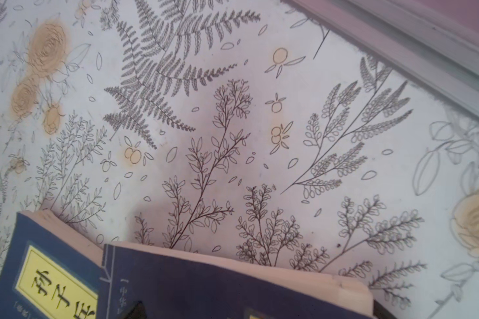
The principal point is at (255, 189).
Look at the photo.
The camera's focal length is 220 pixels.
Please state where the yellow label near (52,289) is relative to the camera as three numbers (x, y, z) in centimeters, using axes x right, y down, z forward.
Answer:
(-12.6, 5.8, 13.6)
